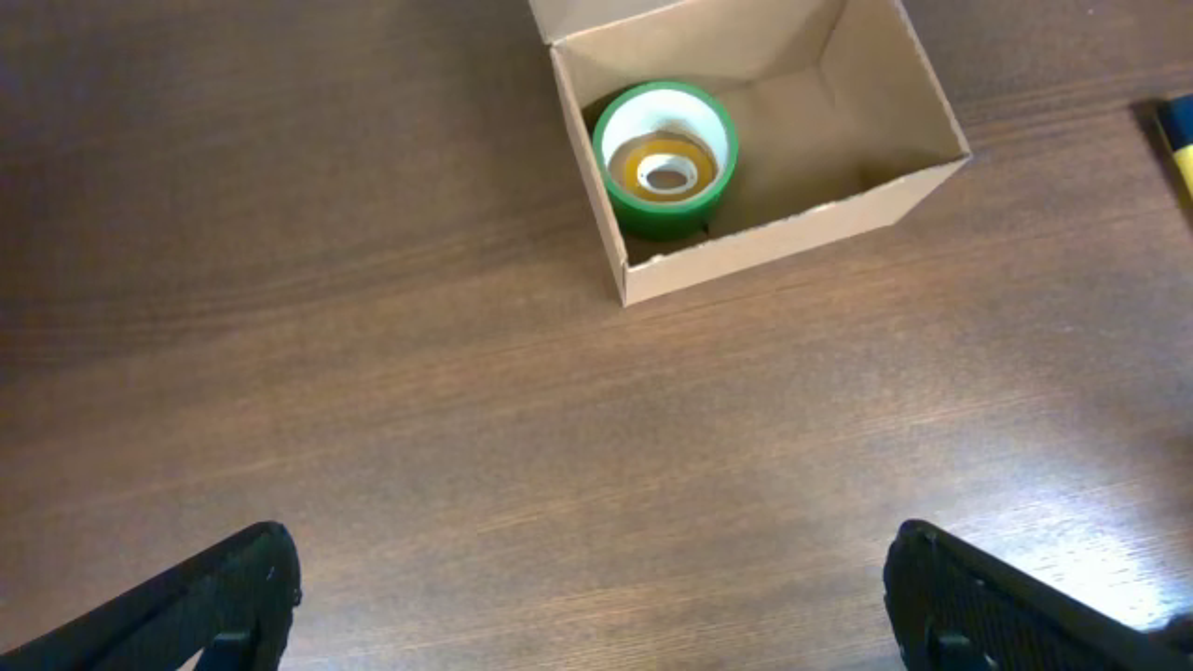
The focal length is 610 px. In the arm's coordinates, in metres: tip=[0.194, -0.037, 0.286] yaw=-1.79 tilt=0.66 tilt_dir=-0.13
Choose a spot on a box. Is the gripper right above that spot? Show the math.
Box: pixel (813, 66)
Going straight down, the gripper lands at: (627, 482)
Error right in the image ~ 0.135 m
Error up in the image ~ 0.296 m
Image right, in the arm's axes = (cos(yaw), sin(yaw)) = (cos(-1.79), sin(-1.79)) = (-0.217, -0.976)
Image up, in the arm's axes = (-sin(yaw), cos(yaw)) = (0.976, -0.217)
Move = error right * image right + error up * image up = 0.135 * (-0.217, -0.976) + 0.296 * (0.976, -0.217) = (0.260, -0.196) m
Goal = tip + move = (0.194, -0.037) + (0.260, -0.196) = (0.454, -0.233) m
Length of the move = sqrt(0.260**2 + (-0.196)**2) = 0.326 m
Lined up (within 0.02 m)? 0.326 >= 0.02, so no
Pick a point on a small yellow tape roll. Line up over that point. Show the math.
Small yellow tape roll: pixel (657, 148)
Going straight down, the gripper lands at: (627, 482)
Error right in the image ~ 0.020 m
Error up in the image ~ 0.223 m
Image right, in the arm's axes = (cos(yaw), sin(yaw)) = (cos(-1.79), sin(-1.79)) = (-0.217, -0.976)
Image up, in the arm's axes = (-sin(yaw), cos(yaw)) = (0.976, -0.217)
Move = error right * image right + error up * image up = 0.020 * (-0.217, -0.976) + 0.223 * (0.976, -0.217) = (0.213, -0.068) m
Goal = tip + move = (0.194, -0.037) + (0.213, -0.068) = (0.407, -0.105) m
Length of the move = sqrt(0.213**2 + (-0.068)**2) = 0.224 m
Lined up already (within 0.02 m)? 0.224 >= 0.02, so no
